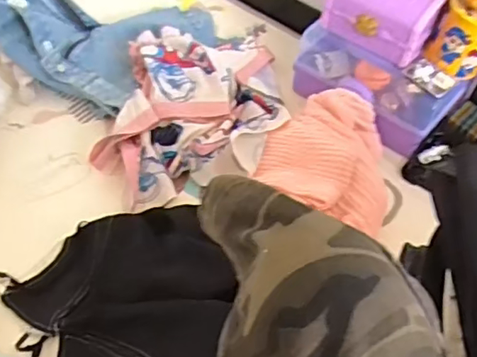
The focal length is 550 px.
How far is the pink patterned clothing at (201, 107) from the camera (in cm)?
92.0
